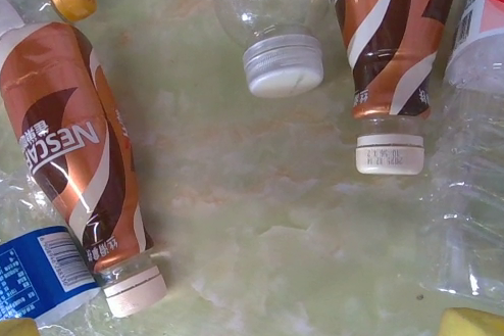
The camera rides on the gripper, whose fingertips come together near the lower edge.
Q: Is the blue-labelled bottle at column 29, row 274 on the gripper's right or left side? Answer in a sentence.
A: With the gripper as reference, the blue-labelled bottle at column 29, row 274 sits to the left.
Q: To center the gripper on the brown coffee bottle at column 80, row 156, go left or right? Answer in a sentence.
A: Relative to my fingers, the brown coffee bottle at column 80, row 156 is on my left.
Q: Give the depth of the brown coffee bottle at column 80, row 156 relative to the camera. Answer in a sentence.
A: In this image, the depth of the brown coffee bottle at column 80, row 156 is roughly 204 mm.
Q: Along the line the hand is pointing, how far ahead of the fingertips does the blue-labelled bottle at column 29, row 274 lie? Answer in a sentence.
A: For the fingertips to be even with the blue-labelled bottle at column 29, row 274, the arm must advance 92 mm.
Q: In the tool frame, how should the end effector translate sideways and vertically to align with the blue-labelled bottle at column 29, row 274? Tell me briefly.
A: Shift 104 mm left and 56 mm down.
